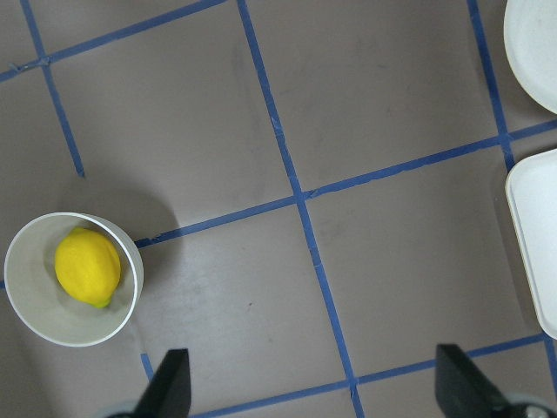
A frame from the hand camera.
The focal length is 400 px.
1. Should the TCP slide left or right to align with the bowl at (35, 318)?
Left.
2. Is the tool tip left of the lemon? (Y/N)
N.
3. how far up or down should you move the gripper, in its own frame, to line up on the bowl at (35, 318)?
Down by 10 centimetres.
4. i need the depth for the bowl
45 centimetres.
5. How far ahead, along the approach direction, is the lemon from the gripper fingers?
28 centimetres.
